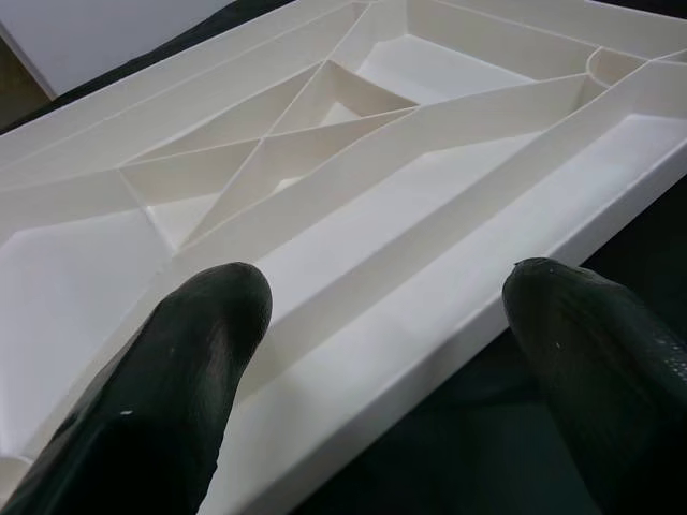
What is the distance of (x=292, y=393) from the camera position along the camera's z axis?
0.436 feet

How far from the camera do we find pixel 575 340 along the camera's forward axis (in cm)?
7.4

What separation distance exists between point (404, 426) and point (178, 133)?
21.8cm

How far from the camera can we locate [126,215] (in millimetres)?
232

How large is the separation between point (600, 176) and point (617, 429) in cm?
14.1

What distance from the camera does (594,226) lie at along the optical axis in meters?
0.16

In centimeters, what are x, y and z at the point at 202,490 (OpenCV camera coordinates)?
(-2.3, 3.7, 6.9)

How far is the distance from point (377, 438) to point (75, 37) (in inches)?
17.45

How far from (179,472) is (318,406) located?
0.229 feet

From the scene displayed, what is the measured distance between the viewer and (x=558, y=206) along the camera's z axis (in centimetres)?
17.1

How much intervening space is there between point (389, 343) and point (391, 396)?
16 mm

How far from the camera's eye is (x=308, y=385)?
132 millimetres

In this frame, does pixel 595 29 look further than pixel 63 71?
No

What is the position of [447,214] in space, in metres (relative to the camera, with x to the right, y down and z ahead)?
(0.035, -0.015, 0.159)

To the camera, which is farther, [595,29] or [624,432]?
[595,29]

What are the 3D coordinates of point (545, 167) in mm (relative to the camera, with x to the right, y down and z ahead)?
(81, -37, 181)

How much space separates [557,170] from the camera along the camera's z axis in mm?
184

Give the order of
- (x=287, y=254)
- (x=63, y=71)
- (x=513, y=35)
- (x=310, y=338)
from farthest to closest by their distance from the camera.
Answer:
(x=63, y=71)
(x=513, y=35)
(x=287, y=254)
(x=310, y=338)

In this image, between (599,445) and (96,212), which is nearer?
(599,445)

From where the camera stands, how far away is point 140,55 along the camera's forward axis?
0.42 metres

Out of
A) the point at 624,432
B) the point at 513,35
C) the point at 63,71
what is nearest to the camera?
the point at 624,432

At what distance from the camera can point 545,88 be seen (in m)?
0.21

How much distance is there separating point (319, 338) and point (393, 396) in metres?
0.03
